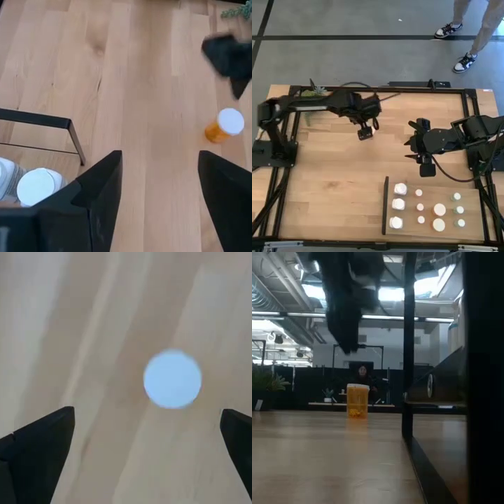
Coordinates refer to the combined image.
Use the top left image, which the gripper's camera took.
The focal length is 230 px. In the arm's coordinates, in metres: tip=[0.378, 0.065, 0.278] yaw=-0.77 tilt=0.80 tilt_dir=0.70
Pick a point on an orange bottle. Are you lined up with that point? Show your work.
Orange bottle: at (224, 125)
Going straight down, the gripper lands at: (123, 211)
Offset right in the image ~ 0.157 m
Offset up in the image ~ 0.130 m
Image right, in the arm's axes = (cos(yaw), sin(yaw)) = (cos(-0.77), sin(-0.77)) = (0.718, -0.696)
Image up, in the arm's axes = (-sin(yaw), cos(yaw)) = (0.696, 0.718)
Move = offset right * image right + offset up * image up = 0.157 * (0.718, -0.696) + 0.130 * (0.696, 0.718) = (0.203, -0.016) m
New position = tip + move = (0.378, 0.065) + (0.203, -0.016) = (0.581, 0.049) m
Distance to move = sqrt(0.203**2 + (-0.016)**2) = 0.204 m
Lined up (within 0.02 m)? 0.204 >= 0.02, so no
